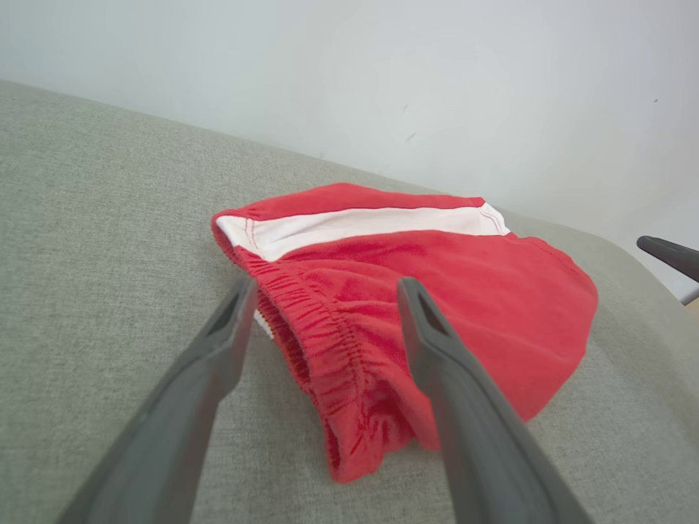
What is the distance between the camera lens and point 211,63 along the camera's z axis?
38.6 cm

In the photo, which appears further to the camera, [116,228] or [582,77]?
[582,77]

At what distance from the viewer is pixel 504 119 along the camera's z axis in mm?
546

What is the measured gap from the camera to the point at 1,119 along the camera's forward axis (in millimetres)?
189

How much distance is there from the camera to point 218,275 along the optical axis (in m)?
0.174

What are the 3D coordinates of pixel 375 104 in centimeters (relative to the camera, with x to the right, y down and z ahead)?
(3.4, -21.2, 47.6)

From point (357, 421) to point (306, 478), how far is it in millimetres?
30

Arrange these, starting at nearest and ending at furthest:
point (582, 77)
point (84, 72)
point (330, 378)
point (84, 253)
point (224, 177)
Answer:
point (330, 378) < point (84, 253) < point (224, 177) < point (84, 72) < point (582, 77)

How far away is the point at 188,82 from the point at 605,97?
2.000 ft

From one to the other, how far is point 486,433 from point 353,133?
1.581 feet

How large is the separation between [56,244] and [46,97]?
16.2 cm

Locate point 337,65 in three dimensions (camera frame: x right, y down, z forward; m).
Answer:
(-0.015, -0.240, 0.425)

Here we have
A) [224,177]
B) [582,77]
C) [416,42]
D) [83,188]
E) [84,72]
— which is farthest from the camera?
[582,77]

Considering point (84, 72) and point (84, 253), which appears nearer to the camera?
point (84, 253)

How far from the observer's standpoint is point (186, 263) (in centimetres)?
17.1

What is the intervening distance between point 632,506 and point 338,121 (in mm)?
458

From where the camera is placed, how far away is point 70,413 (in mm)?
111

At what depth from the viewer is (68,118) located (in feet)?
0.716

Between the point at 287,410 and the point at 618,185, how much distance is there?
2.710ft

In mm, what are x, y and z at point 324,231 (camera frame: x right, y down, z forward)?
(-14, -17, 196)

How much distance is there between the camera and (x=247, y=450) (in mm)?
129

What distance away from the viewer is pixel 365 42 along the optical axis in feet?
1.363

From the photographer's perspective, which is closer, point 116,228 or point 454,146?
point 116,228
